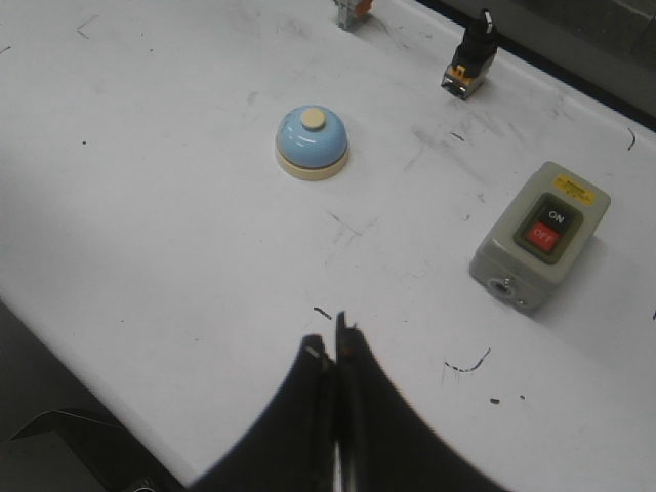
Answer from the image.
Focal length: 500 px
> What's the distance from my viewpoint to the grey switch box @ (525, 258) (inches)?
Around 13.4 inches
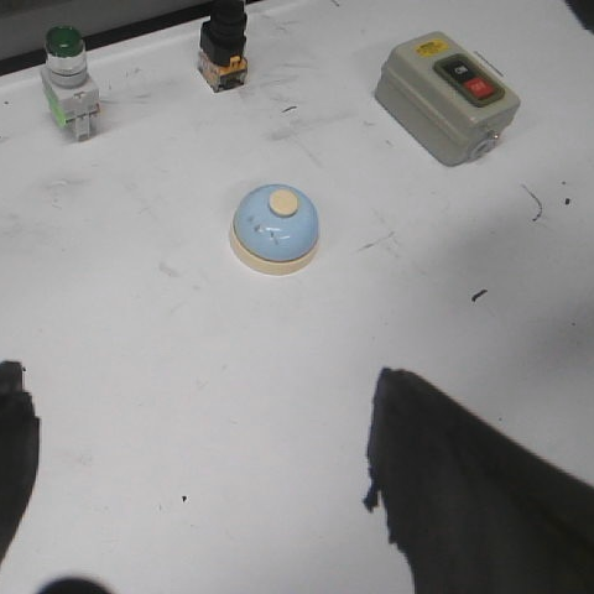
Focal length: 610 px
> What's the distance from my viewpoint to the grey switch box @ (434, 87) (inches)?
Around 18.2 inches
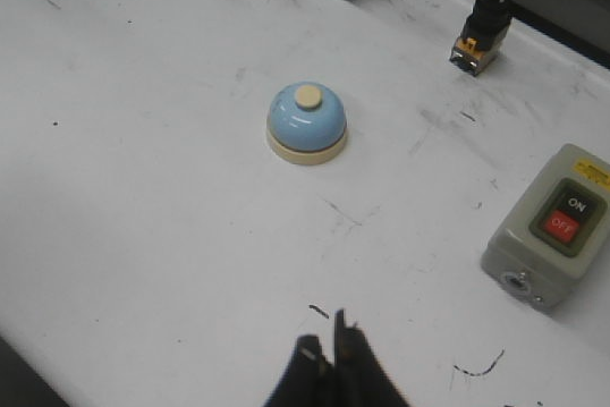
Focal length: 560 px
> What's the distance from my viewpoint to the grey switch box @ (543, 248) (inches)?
Around 13.4 inches
